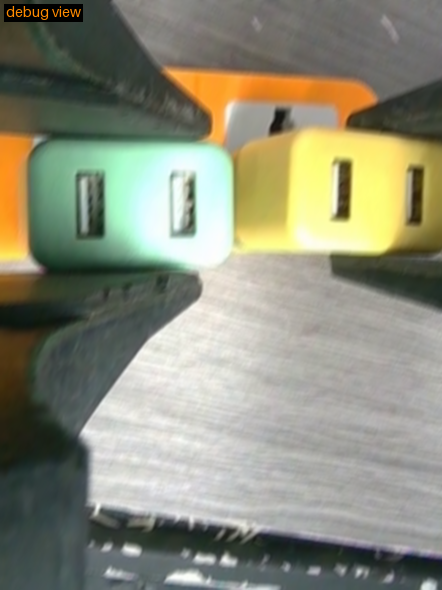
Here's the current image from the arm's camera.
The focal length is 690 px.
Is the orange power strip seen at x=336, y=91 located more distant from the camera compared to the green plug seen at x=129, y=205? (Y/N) Y
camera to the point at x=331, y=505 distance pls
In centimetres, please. about 24.7 cm
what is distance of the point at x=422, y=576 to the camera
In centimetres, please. about 26.5 cm
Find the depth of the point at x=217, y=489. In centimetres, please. about 23.3 cm
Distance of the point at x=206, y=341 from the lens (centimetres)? about 22.3 cm
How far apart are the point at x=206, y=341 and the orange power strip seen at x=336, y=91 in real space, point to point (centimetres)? about 8.8 cm
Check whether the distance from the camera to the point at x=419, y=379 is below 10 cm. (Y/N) N
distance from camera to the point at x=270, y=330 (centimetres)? about 22.9 cm
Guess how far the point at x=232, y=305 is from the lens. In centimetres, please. about 22.3 cm
